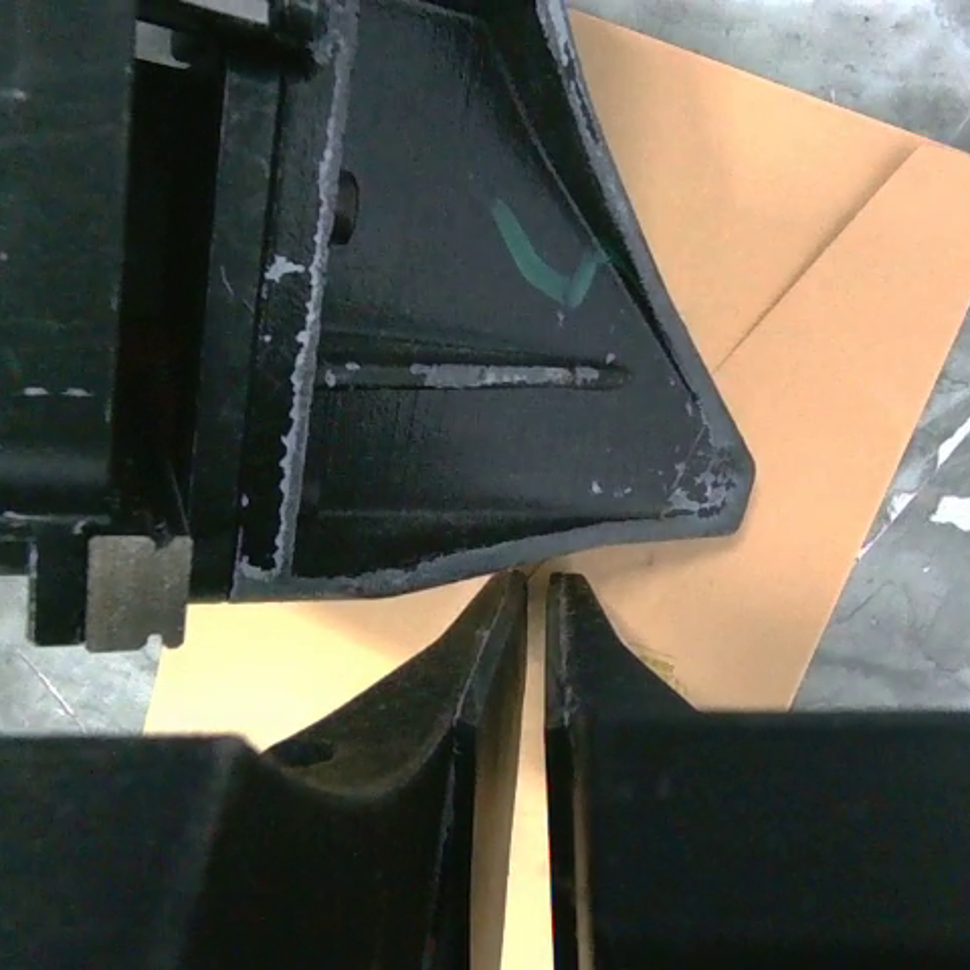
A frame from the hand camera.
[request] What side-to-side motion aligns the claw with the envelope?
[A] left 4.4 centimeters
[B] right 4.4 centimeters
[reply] B
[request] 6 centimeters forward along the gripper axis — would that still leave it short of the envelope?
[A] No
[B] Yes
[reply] A
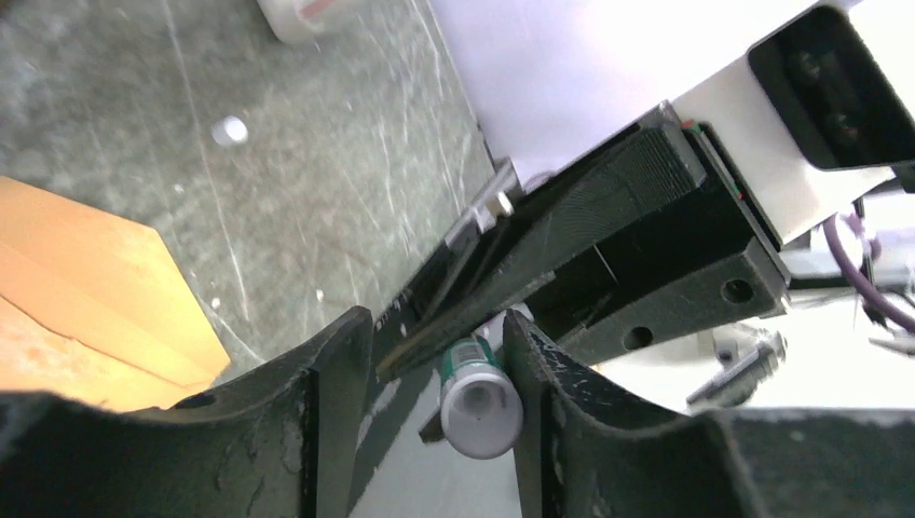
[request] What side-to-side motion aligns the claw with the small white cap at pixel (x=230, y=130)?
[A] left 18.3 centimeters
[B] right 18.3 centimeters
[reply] A
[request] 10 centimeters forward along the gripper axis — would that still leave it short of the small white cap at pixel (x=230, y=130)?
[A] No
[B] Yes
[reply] B
